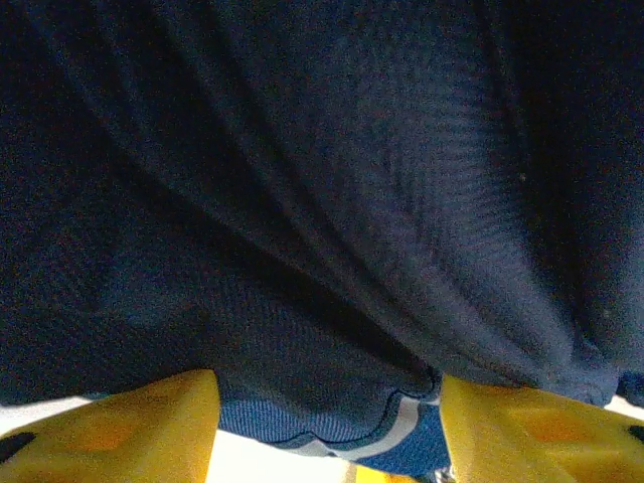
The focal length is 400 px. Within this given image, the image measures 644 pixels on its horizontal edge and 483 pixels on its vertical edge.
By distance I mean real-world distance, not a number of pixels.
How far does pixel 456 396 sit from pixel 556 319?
0.03m

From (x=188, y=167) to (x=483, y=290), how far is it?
1.94 inches

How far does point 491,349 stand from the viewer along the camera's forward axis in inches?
2.71

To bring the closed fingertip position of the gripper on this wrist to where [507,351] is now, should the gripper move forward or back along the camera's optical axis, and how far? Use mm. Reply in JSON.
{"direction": "back", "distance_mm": 23}

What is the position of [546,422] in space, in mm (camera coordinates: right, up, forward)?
(41, -33, 71)

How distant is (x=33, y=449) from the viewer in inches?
2.37

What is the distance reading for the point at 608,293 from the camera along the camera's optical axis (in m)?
0.06

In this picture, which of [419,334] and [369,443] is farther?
[369,443]

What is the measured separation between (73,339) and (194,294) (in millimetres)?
24

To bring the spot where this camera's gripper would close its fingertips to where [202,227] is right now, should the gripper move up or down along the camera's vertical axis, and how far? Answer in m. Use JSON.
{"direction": "up", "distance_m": 0.037}

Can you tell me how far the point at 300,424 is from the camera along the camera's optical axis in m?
0.10

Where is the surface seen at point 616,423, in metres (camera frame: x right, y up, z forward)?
(0.048, -0.030, 0.064)

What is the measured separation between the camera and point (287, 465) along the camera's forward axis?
6.77 inches

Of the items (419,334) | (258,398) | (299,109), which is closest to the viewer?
(299,109)

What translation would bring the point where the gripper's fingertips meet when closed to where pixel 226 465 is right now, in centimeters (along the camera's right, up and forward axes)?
(-3.8, -5.1, 5.7)

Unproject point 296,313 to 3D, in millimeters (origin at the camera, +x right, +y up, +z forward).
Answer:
(-5, -13, 71)

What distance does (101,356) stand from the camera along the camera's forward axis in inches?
2.81

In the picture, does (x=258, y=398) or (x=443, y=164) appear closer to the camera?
(x=443, y=164)

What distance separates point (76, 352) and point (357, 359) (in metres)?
0.05

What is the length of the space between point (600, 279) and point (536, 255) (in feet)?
0.04

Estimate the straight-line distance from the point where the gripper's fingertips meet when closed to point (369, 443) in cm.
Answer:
2.0

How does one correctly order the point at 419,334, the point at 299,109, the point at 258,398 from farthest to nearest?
the point at 258,398 → the point at 419,334 → the point at 299,109

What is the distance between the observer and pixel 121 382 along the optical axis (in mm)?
75

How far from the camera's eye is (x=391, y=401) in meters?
0.10

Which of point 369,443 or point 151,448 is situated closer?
point 151,448

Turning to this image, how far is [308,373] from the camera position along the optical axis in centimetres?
8.1
